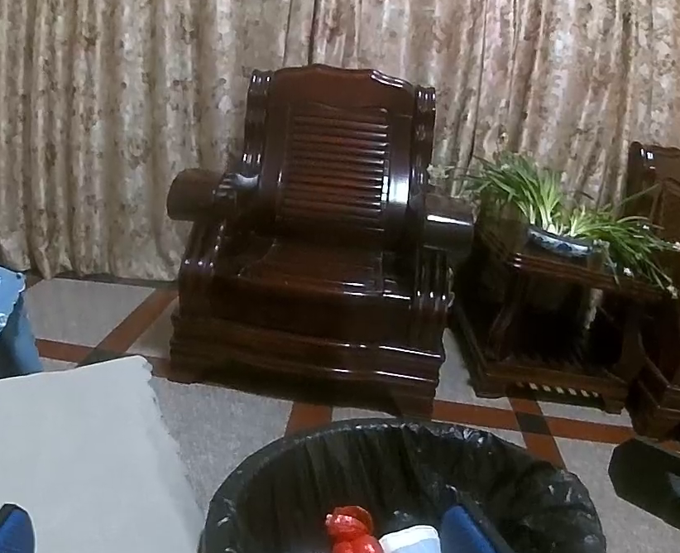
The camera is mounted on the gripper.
What's the straight distance from the black bag @ (401, 438) over to the spot at (452, 94)?
Answer:
5.7 feet
What's the straight distance from the spot at (192, 319) over to the spot at (511, 404)?
Answer:
3.5 feet
What's the straight distance from the spot at (547, 143) over to the spot at (185, 290)?
Answer:
5.0 feet
What's the straight distance from the spot at (490, 502) over to the spot at (406, 62)?
Answer:
6.0 feet
Is the spot at (185, 290) further back in the scene than the black bag @ (401, 438)? Answer yes or no.
Answer:
yes
What depth does the camera see the spot at (490, 502) at?
Answer:
1.6 feet
